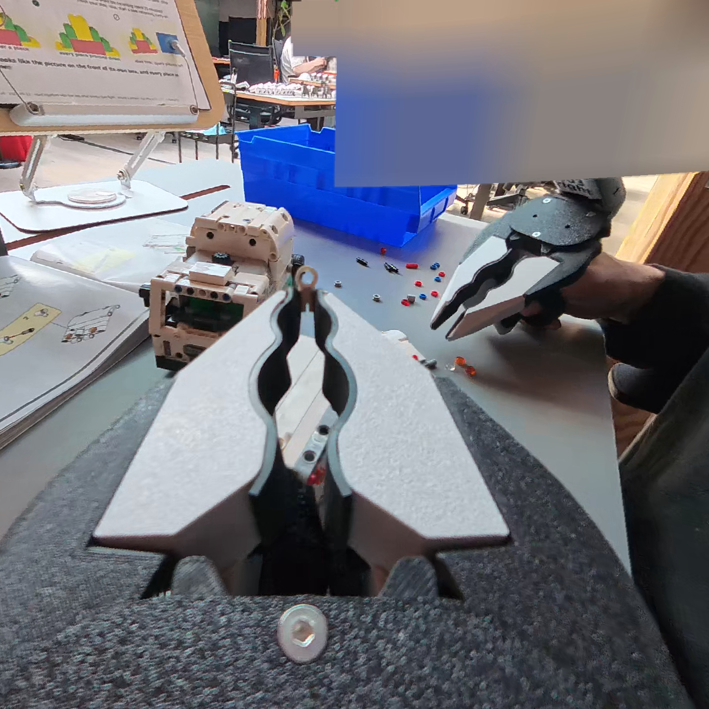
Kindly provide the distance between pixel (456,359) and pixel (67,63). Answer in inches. Approximately 19.8 inches
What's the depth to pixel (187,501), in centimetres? Approximately 6.7 centimetres
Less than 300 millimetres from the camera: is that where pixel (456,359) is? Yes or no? No
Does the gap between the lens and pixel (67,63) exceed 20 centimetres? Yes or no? Yes
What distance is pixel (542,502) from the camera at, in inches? Approximately 2.9 inches
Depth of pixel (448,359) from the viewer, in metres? Approximately 0.371 metres
